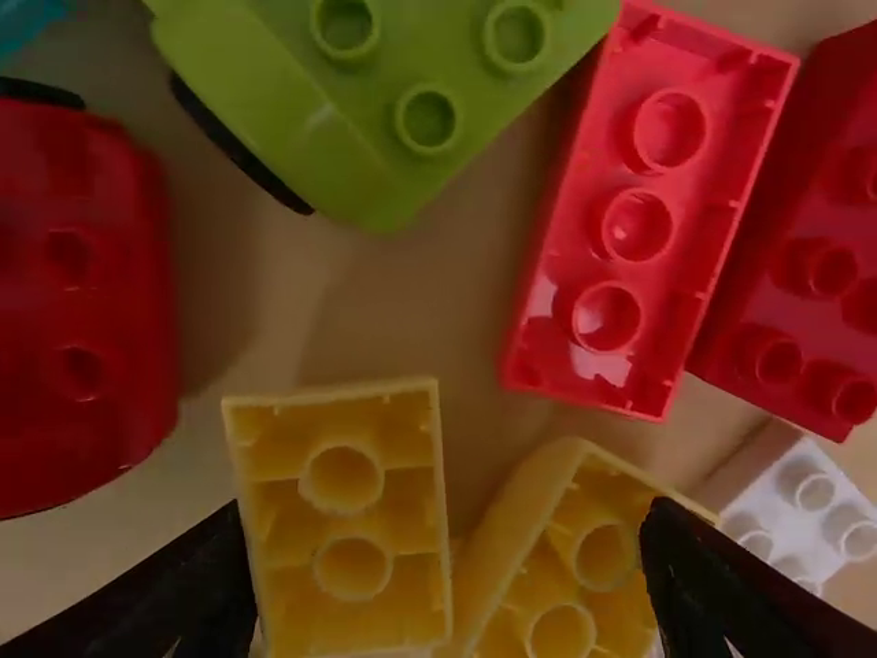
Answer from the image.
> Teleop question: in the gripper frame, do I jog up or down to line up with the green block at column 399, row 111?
Up.
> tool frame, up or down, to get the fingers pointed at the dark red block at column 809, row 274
Up.
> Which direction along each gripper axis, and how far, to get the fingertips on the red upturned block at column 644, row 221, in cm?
3.4 centimeters to the right, 4.9 centimeters up and 2.4 centimeters forward.
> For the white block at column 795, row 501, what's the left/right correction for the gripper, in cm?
7.2 centimeters to the right.
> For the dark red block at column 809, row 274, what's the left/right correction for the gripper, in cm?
5.7 centimeters to the right.
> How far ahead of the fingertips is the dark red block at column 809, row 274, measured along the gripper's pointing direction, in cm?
1.1 centimeters.
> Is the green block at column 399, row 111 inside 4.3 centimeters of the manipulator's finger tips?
No.
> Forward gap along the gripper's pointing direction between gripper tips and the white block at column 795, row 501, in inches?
0.6 inches.
